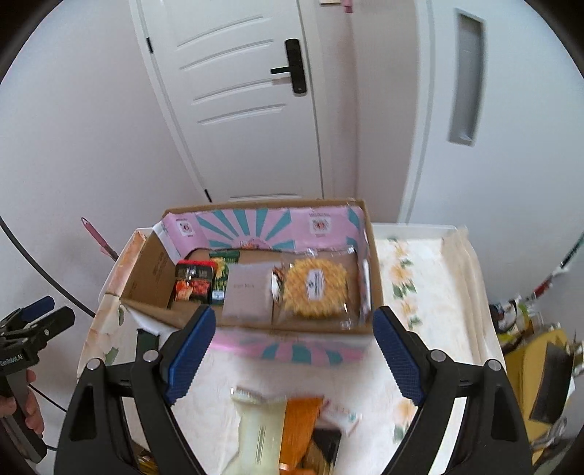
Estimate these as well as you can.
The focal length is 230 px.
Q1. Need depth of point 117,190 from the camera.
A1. About 29.7 inches.

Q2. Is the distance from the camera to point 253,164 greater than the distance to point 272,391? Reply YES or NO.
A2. YES.

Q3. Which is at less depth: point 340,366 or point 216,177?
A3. Point 340,366.

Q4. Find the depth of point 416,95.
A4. About 7.7 inches.

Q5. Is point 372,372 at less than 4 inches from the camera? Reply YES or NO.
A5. NO.

